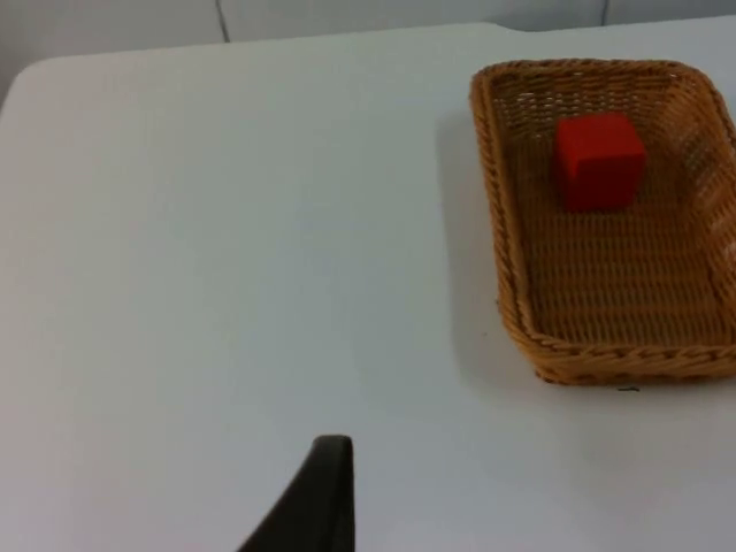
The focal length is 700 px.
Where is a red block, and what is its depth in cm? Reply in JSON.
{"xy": [599, 160], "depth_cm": 48.8}
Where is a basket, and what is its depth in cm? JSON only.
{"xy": [614, 298], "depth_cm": 47.4}
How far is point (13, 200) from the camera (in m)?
0.572
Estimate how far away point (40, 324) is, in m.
0.489
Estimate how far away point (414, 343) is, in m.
0.472
